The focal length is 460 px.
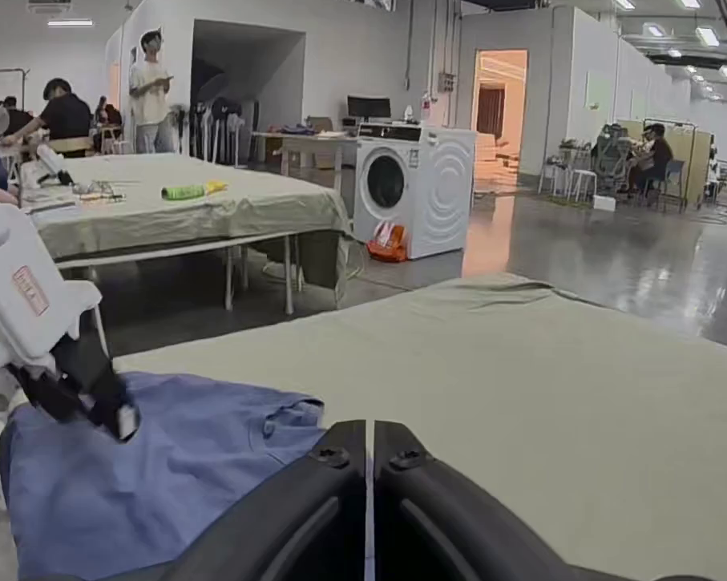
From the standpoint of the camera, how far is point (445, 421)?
0.594 metres

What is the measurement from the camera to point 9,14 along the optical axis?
246.91 inches

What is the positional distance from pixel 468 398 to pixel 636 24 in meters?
8.626

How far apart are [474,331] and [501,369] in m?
0.152

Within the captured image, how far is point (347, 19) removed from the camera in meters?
6.767

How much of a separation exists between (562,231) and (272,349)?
13.193ft

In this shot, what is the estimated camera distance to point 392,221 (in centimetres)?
286.4

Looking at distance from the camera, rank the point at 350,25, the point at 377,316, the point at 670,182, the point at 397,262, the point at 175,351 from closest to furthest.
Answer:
the point at 175,351
the point at 377,316
the point at 397,262
the point at 670,182
the point at 350,25

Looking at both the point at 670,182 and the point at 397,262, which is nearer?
the point at 397,262

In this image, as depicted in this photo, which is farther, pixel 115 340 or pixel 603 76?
pixel 603 76

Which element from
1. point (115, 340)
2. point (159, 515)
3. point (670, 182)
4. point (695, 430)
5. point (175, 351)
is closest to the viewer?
point (159, 515)

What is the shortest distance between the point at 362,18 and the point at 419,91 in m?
1.645

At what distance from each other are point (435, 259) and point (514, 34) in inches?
228.38

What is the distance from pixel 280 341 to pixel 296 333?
4.2 cm

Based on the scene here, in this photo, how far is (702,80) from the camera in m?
5.920

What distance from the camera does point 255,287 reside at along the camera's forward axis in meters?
2.272

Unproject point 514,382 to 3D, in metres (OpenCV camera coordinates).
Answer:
(0.238, 0.150, 0.693)

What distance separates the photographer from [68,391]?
1.102ft

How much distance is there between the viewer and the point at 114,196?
141.0 cm

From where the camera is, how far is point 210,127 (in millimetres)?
5872

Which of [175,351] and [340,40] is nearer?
[175,351]

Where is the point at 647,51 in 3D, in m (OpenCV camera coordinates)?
(5.020, -4.061, 6.232)

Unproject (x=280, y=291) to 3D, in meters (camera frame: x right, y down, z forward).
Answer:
(-0.413, 0.007, 2.240)
